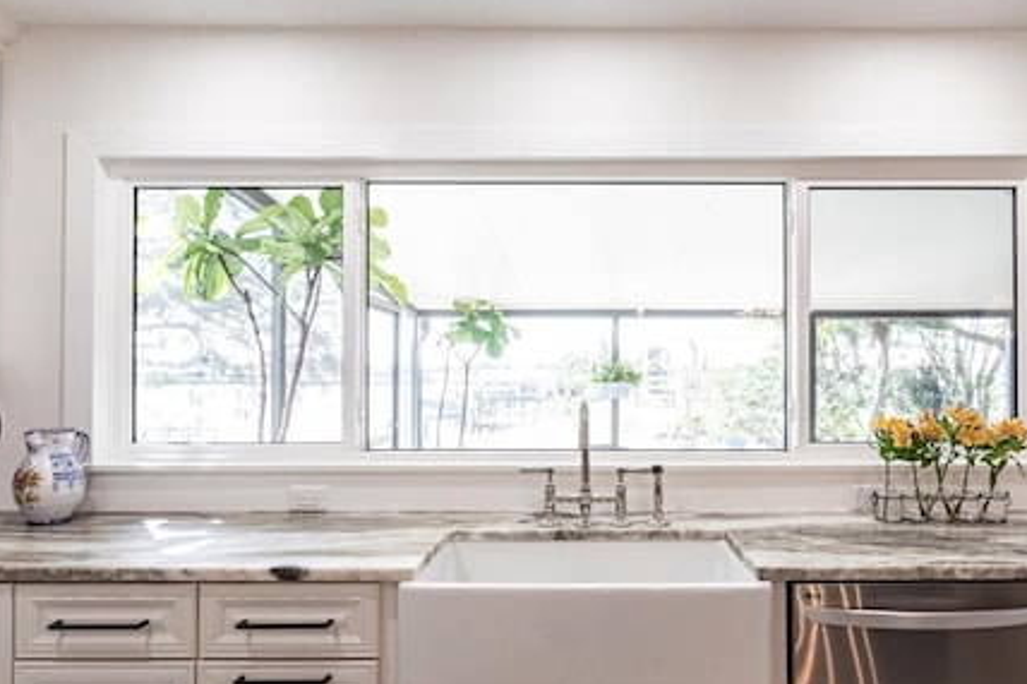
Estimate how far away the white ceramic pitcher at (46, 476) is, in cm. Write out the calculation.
Endpoints: (50, 428), (50, 524)
Real span ~ 26.7 cm
Span in the image = 524 - 428 = 96 px
Focal length ~ 790 px
Distance = focal length * real span / span in the image = 790 * 26.7 / 96 = 219.7 cm
